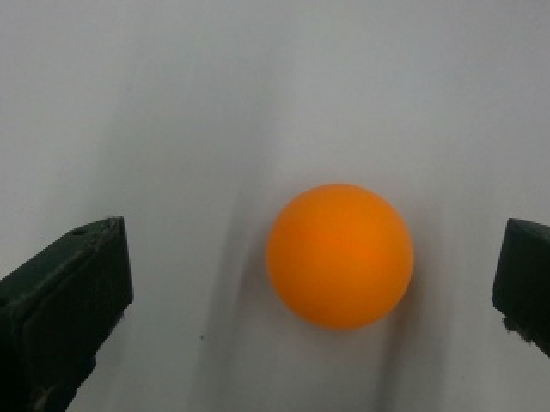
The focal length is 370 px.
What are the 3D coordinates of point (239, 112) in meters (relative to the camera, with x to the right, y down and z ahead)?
(-0.014, -0.036, 0.144)

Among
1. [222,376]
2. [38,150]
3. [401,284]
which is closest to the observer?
[401,284]

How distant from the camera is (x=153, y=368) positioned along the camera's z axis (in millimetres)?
130

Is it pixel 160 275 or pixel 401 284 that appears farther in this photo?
pixel 160 275

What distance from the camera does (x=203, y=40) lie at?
0.15 meters

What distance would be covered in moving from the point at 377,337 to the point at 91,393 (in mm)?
101

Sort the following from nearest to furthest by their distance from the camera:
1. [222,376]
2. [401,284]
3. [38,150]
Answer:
[401,284]
[222,376]
[38,150]

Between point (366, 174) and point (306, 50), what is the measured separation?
55mm

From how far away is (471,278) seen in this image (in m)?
0.12

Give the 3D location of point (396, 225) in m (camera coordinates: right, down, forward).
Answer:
(0.032, 0.005, 0.097)

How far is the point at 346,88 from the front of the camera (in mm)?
140

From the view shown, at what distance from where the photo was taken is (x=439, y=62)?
0.14 m

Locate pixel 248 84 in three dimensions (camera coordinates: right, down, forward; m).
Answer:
(-0.010, -0.047, 0.146)

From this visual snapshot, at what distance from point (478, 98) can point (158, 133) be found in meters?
0.12

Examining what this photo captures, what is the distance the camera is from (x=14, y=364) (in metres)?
0.06

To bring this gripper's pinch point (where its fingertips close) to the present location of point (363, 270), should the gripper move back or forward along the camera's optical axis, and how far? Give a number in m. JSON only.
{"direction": "back", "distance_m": 0.022}

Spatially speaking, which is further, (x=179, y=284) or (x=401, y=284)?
(x=179, y=284)

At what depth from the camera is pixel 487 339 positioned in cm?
11.6

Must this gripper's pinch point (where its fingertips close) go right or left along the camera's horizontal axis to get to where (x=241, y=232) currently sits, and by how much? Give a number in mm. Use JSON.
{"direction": "left", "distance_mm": 23}

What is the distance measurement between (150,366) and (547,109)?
0.17m

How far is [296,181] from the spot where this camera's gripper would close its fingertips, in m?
0.03

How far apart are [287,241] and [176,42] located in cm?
10.7

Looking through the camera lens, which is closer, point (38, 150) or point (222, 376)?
point (222, 376)

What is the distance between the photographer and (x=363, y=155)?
0.13m

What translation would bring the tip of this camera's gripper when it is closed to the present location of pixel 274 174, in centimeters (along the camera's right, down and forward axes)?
(-1.1, -1.9, 2.4)

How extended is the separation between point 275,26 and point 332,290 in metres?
0.11

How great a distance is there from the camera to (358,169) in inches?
5.24
